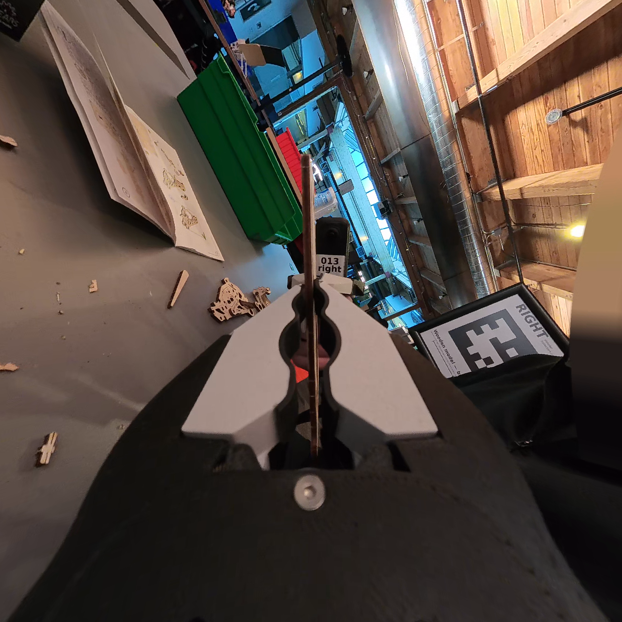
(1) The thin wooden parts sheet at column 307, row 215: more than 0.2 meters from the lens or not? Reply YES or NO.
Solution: NO
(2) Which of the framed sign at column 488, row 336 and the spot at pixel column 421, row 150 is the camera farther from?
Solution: It would be the spot at pixel column 421, row 150.
